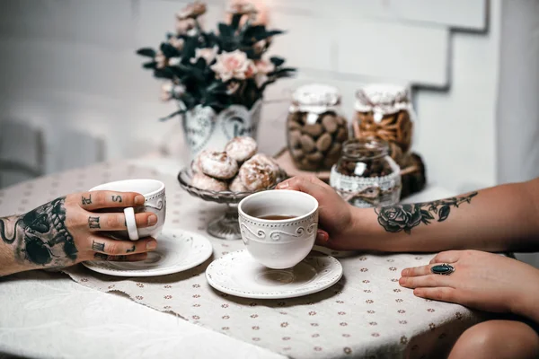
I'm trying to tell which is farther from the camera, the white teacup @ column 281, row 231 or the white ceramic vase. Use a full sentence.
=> Between the white teacup @ column 281, row 231 and the white ceramic vase, the more distant from the lens is the white ceramic vase.
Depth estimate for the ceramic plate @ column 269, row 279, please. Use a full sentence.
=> Looking through the camera, the ceramic plate @ column 269, row 279 is about 1.15 m away.
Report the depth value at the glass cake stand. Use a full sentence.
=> The camera is separated from the glass cake stand by 1.26 m.
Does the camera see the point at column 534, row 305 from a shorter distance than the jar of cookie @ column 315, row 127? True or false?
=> True
